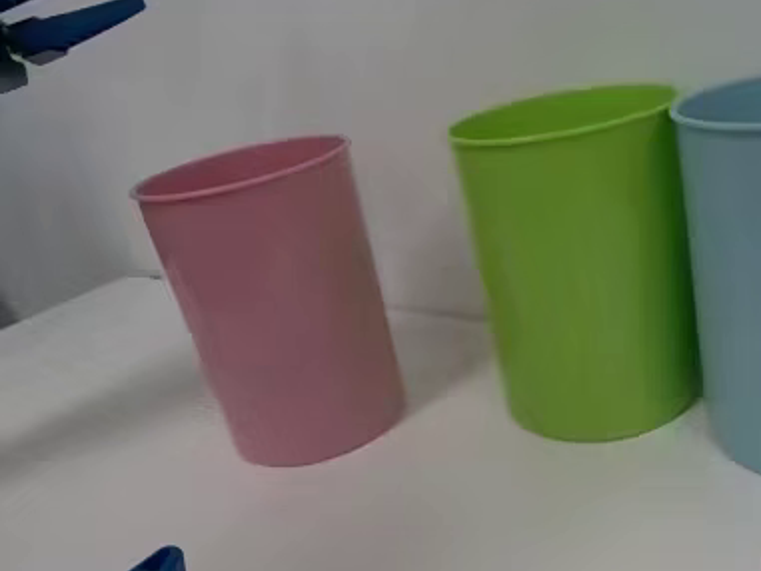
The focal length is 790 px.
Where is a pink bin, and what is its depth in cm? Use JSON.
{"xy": [278, 282], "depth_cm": 52.8}
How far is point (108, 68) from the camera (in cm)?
95.3
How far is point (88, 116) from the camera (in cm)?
103.4
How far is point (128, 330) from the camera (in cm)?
93.5
